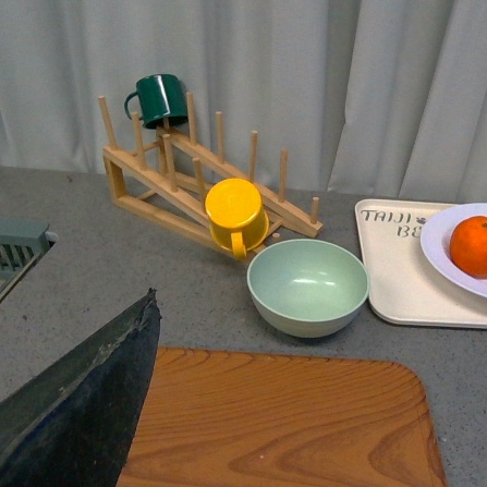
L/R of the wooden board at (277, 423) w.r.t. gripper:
Left.
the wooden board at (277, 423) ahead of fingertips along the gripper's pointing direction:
0.169 m.
